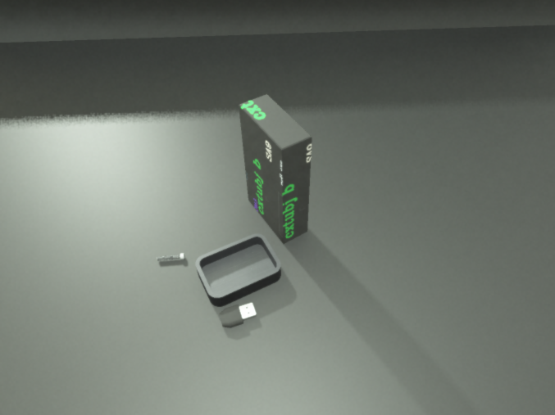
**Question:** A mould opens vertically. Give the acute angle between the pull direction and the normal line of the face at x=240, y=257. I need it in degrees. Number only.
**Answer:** 0

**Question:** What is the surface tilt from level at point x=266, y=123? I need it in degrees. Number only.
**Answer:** 0

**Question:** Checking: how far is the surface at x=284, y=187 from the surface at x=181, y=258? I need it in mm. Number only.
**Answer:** 126

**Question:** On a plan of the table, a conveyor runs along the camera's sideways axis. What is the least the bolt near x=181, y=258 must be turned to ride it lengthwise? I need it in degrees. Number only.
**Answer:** 4

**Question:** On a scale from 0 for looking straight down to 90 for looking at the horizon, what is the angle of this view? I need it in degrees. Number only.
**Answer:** 41

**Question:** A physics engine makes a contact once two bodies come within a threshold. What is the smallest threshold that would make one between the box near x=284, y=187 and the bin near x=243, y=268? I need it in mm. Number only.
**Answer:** 16

